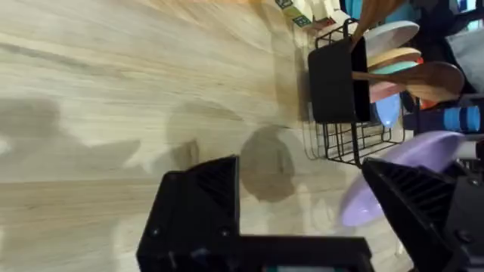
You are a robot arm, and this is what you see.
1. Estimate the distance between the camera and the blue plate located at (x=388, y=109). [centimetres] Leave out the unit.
81.8
